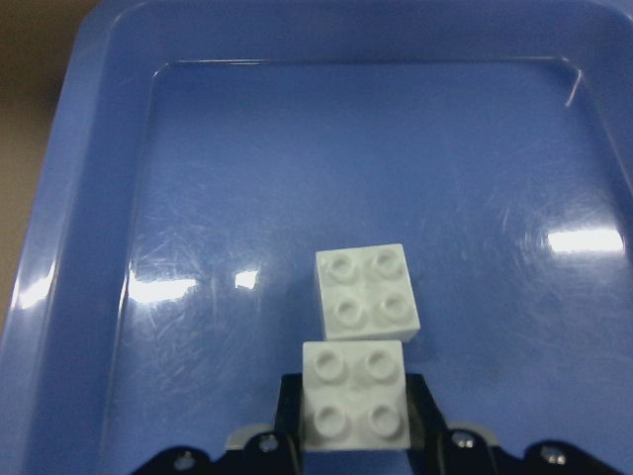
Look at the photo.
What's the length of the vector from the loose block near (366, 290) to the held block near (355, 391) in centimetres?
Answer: Going straight from the loose block near (366, 290) to the held block near (355, 391) covers 3.4 cm.
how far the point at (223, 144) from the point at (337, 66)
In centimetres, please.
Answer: The point at (223, 144) and the point at (337, 66) are 7.3 cm apart.
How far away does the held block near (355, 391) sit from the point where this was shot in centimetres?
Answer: The camera sees the held block near (355, 391) at a depth of 14.2 cm.
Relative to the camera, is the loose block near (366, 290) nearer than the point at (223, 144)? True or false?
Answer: True
